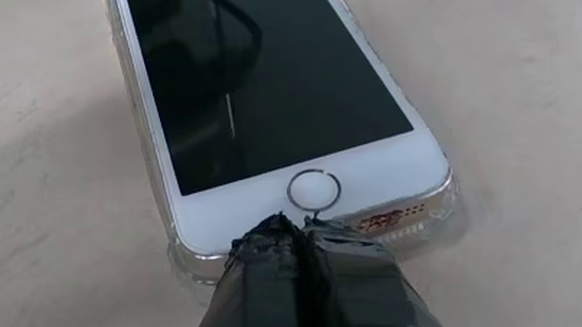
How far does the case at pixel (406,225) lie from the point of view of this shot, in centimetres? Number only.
11.4
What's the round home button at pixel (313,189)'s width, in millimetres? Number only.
10
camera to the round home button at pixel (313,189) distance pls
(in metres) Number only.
0.112
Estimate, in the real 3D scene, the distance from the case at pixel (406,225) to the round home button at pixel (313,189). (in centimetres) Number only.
2.1
